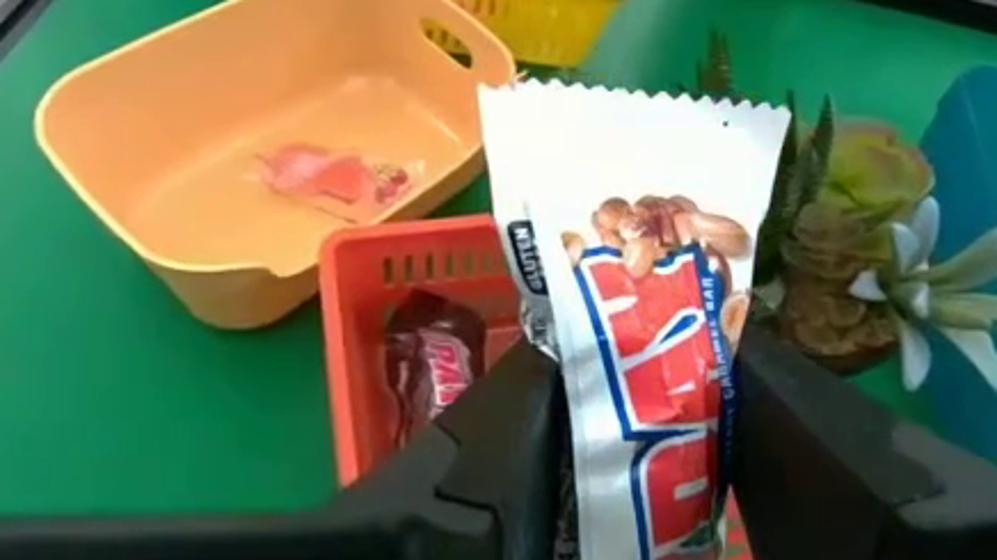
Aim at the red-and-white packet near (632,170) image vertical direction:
up
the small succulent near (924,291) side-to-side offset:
10cm to the right
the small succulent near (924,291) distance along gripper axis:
10cm
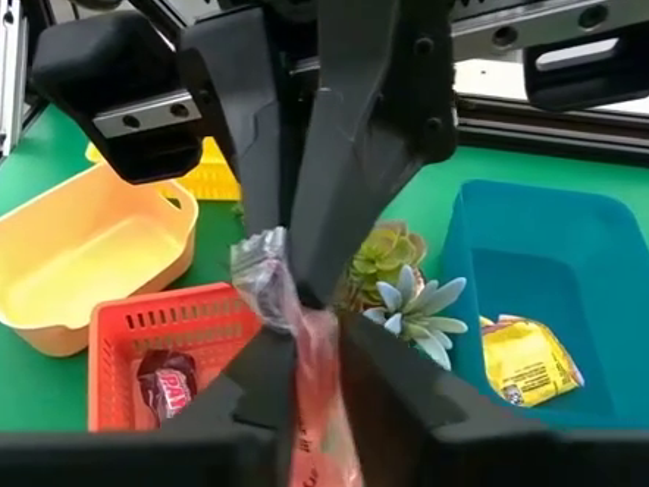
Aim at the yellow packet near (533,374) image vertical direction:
down
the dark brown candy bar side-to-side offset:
7cm to the left
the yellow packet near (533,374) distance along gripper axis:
17cm
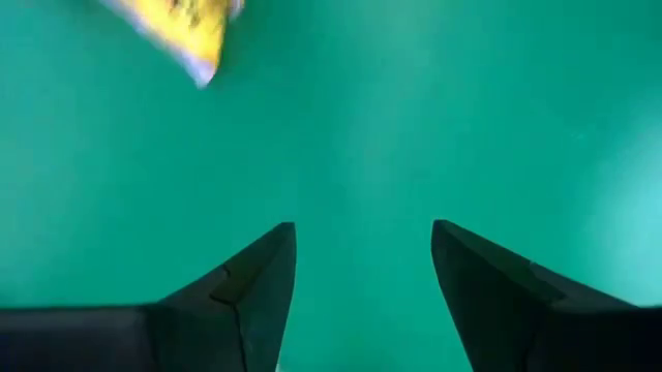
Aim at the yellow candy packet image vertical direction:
up
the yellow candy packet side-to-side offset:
8cm to the left
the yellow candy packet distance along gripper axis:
8cm
